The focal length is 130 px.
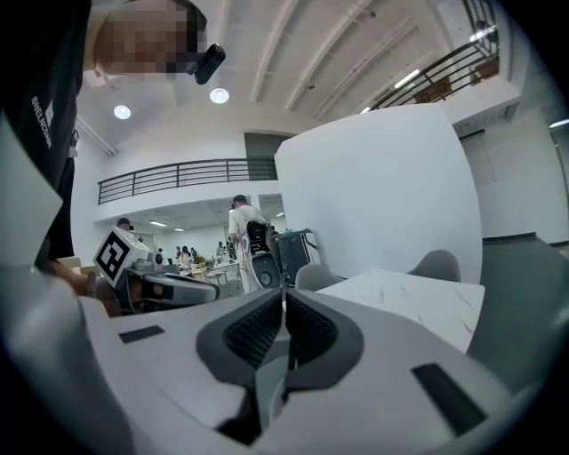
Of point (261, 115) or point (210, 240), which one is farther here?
point (210, 240)

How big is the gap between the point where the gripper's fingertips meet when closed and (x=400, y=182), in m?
1.693

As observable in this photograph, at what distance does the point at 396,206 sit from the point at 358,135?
105.0 centimetres

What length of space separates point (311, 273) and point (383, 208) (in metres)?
1.161

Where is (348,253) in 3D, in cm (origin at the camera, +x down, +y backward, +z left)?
(47.2, -199.1, -99.8)

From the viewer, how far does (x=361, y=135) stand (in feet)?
4.723

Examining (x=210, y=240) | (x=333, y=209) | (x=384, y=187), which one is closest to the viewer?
(x=384, y=187)

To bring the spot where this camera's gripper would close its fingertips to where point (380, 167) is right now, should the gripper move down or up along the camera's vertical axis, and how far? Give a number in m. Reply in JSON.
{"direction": "up", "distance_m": 0.720}

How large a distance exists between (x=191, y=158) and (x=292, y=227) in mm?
3696

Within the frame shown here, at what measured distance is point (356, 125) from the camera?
146.6 centimetres

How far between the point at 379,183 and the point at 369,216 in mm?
436

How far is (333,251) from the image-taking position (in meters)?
2.277

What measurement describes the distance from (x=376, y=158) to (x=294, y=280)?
2.252 m

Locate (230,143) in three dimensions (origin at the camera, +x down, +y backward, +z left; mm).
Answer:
(-2655, -3883, 1788)

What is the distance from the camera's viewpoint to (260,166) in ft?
13.672

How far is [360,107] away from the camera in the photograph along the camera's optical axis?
4253 millimetres

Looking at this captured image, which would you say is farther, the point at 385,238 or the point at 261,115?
the point at 261,115

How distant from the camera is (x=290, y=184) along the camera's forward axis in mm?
3368

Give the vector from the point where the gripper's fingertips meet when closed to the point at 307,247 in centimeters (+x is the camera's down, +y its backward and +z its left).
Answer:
(38.1, -232.3, -41.4)

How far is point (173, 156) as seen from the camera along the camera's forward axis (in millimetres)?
3164

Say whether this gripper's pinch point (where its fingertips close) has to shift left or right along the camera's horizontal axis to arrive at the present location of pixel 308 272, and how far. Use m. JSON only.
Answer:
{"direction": "right", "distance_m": 0.208}

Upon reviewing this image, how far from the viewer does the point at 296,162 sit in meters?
2.960

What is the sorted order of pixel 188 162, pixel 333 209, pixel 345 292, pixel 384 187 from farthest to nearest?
pixel 188 162 > pixel 333 209 > pixel 384 187 > pixel 345 292

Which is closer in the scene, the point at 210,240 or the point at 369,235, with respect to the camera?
the point at 369,235

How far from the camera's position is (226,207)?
14.192 ft

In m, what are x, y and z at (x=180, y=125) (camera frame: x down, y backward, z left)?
(-3.355, -3.274, 3.579)

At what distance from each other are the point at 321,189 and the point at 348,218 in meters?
0.774
